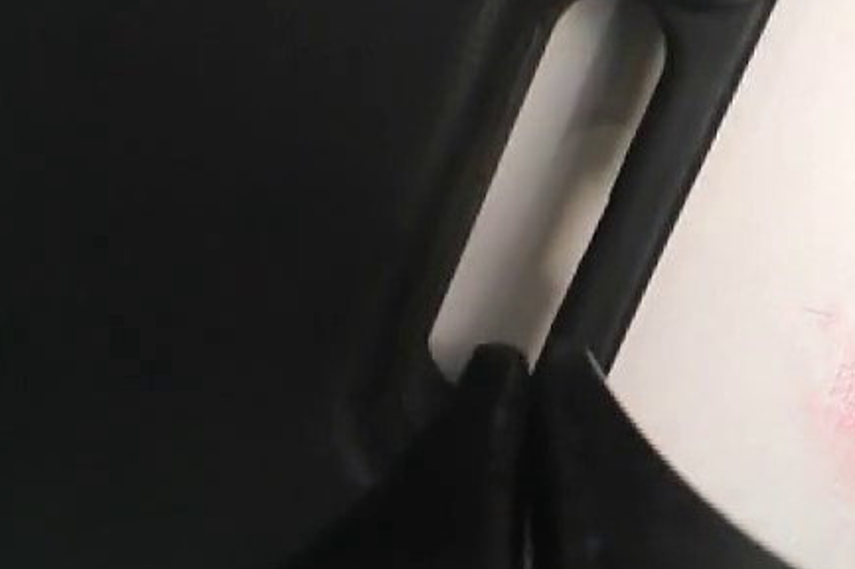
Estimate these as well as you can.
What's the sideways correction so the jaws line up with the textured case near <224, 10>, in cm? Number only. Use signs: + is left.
+5.3
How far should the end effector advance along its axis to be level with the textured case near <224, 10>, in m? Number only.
0.074
